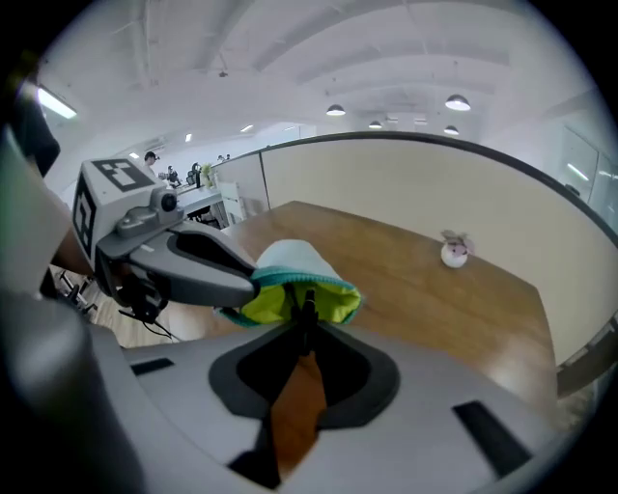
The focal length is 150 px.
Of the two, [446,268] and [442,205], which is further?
[442,205]

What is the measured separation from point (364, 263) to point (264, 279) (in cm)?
24.1

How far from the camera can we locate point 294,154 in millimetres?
568

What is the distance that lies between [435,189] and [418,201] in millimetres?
55

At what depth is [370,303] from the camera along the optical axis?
222mm

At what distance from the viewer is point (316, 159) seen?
20.00 inches

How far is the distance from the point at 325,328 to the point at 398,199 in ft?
1.409

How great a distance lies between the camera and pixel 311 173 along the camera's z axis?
556mm

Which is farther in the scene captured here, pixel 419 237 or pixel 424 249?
pixel 419 237

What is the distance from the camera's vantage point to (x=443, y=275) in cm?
24.5

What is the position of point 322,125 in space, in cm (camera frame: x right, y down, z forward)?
(35.9, -400.2, 394.1)

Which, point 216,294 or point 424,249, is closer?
point 216,294

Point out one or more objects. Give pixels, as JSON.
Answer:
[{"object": "slim black pen", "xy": [306, 307]}]

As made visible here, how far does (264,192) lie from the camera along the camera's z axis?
87.9 centimetres

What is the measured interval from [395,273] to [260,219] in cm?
48.8

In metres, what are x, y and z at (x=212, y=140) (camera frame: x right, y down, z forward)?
(-3.167, -3.483, 3.537)

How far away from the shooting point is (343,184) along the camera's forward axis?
48.5cm

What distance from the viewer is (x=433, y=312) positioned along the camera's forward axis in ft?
0.617
